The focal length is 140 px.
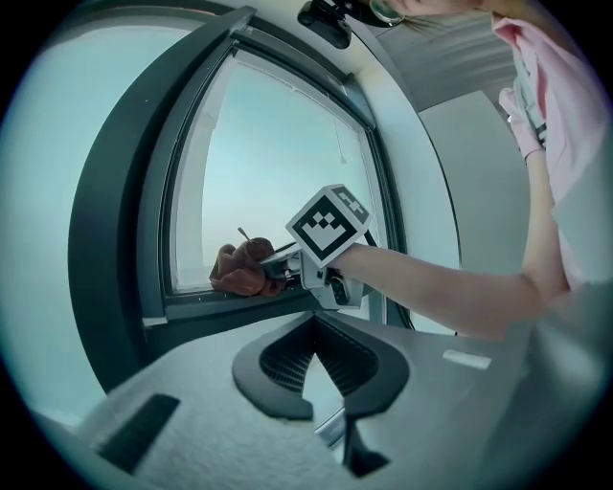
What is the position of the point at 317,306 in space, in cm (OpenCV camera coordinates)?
(1.5, 13.8, 30.7)

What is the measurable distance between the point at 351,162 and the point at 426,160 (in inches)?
15.91

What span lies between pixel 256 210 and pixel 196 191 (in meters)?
0.13

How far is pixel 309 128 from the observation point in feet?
1.73

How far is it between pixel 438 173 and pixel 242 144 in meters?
0.84

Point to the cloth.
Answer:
[238,271]

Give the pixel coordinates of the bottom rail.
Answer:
(239,306)

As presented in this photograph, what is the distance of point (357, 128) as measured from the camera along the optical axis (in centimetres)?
74.7

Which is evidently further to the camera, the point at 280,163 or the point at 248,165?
the point at 280,163

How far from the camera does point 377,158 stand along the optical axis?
69.8 cm

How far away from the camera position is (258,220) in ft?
1.05

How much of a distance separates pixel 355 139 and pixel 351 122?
11.6cm

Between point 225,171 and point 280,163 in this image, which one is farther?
point 280,163

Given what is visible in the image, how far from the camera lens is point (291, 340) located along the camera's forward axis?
0.08 meters

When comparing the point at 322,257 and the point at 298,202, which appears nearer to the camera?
the point at 322,257

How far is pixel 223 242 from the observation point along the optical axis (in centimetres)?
26.2

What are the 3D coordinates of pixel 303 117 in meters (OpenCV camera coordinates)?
(-0.033, -0.557, 0.511)

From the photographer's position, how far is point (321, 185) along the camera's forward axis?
50.1cm

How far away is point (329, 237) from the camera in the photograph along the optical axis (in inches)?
6.00
